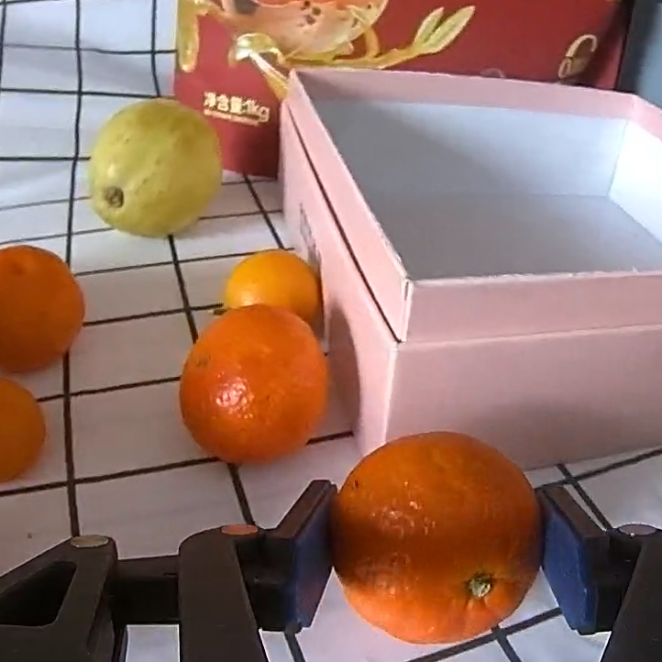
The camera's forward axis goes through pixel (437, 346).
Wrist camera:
Determine the vector, in m, from the camera's origin to the medium mandarin, with components along x right, y down, z forward. Answer: (-0.046, 0.012, 0.174)
